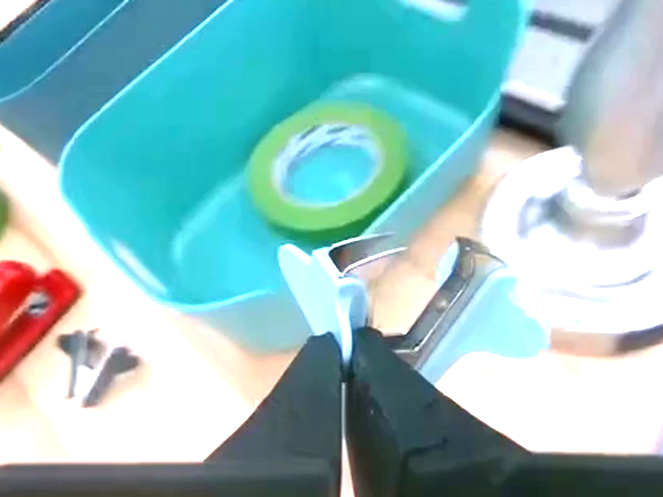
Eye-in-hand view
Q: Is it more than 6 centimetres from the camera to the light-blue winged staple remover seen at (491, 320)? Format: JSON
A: {"answer": true}
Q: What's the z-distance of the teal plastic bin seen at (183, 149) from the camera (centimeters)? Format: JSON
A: {"answer_cm": 38.7}
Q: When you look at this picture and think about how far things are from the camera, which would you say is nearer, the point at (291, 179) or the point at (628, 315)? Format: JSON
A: {"answer": "point at (628, 315)"}
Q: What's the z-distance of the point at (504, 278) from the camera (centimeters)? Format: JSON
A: {"answer_cm": 12.6}
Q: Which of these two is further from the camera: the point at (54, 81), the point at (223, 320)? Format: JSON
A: {"answer": "point at (54, 81)"}
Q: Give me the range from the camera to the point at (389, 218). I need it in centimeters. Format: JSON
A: {"answer_cm": 30.4}
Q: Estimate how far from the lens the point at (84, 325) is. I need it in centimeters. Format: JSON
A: {"answer_cm": 39.9}
